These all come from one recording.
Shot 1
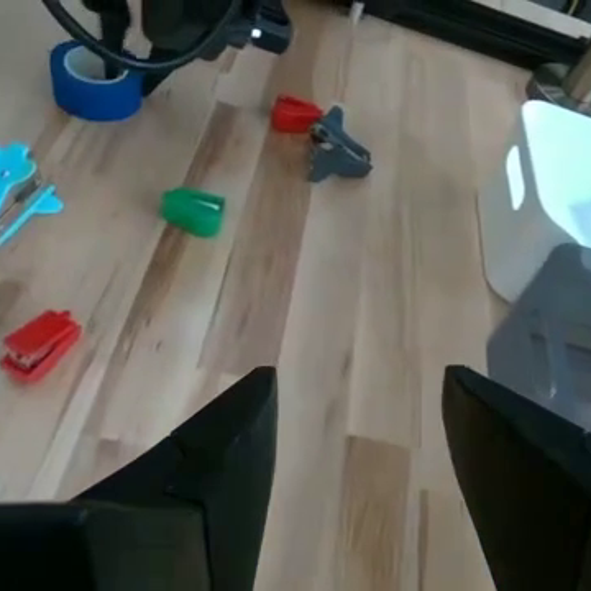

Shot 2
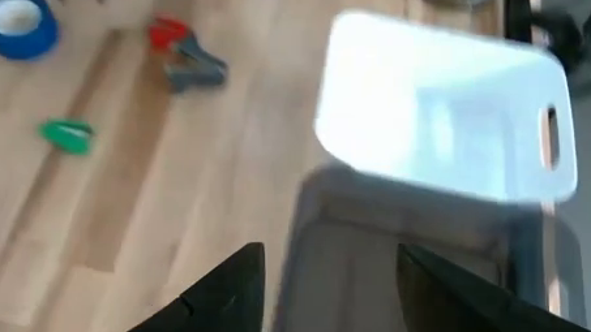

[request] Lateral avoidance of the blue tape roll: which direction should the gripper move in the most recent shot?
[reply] right
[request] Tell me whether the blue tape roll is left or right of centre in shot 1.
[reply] left
